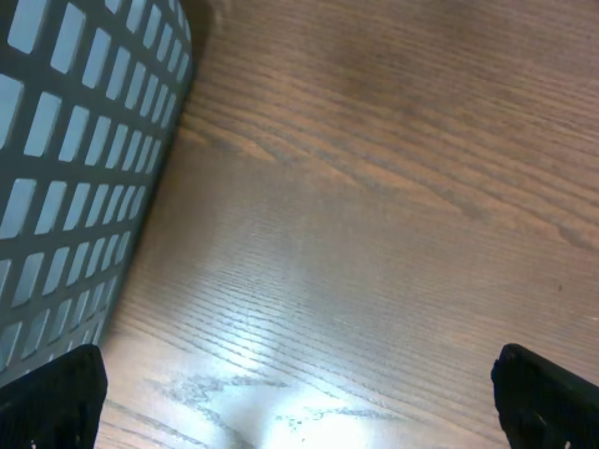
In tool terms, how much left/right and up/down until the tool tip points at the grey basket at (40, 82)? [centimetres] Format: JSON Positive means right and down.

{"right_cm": -10.0, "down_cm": -5.3}

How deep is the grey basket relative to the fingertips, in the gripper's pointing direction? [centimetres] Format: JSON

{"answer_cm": 9.6}

